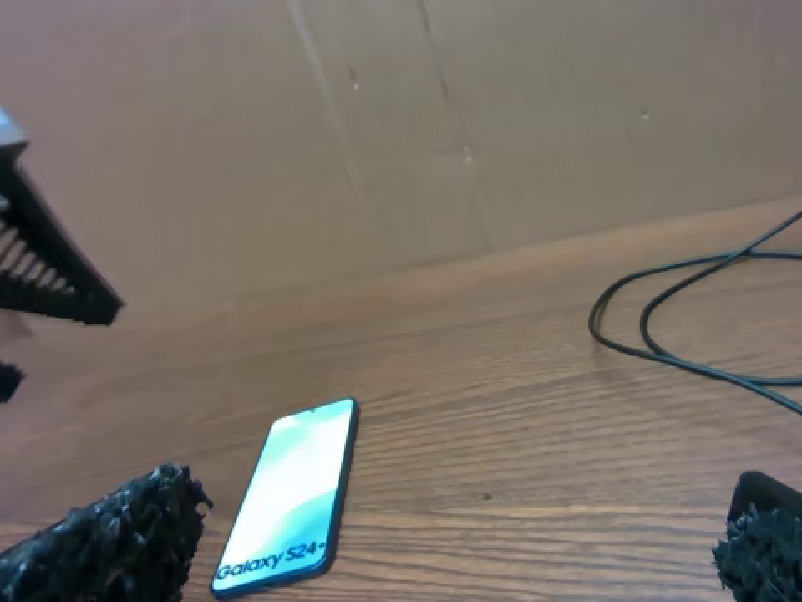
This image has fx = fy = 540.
Prompt: Calculate the end-effector-frame translation, excluding approach, that aligns the gripper with the phone. Answer in m.
Response: 0.116 meters left; 0.204 meters down

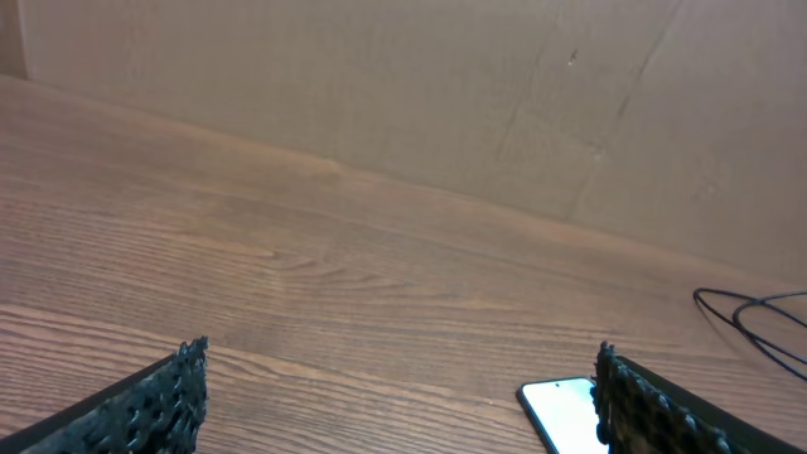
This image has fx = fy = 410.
Prompt: Calculate the end-effector-frame translation, excluding approach, that aligns the gripper with the phone. Answer in m.
Response: 0.119 meters right; 0.189 meters down

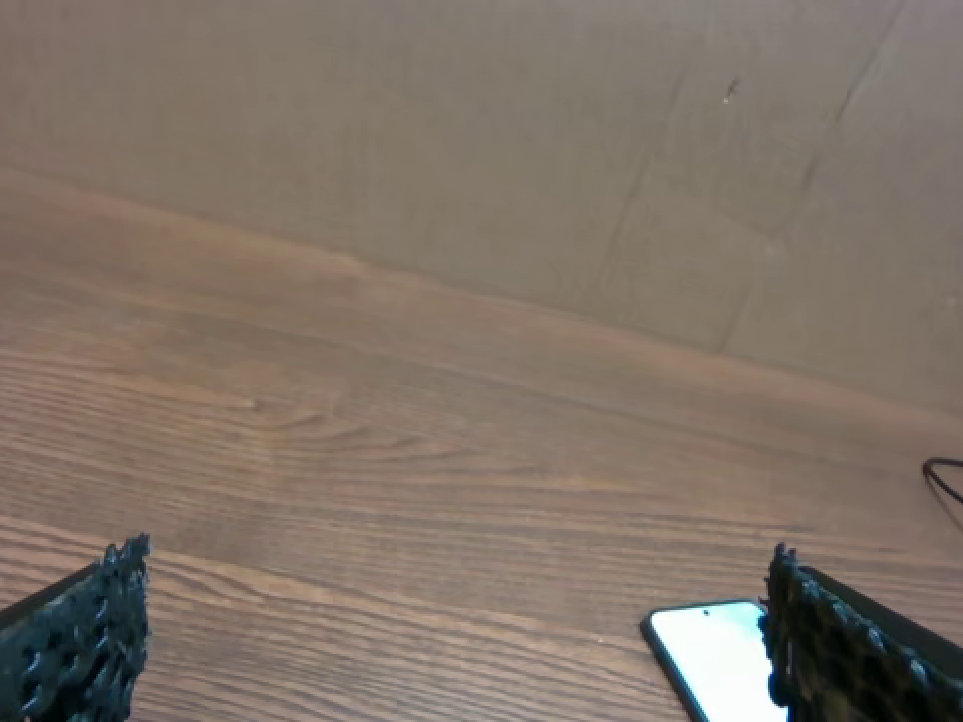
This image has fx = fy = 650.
Prompt: Calculate the end-effector-frame translation, excluding approach, that aligns the gripper with the phone. Answer in m.
Response: 0.119 meters right; 0.189 meters down

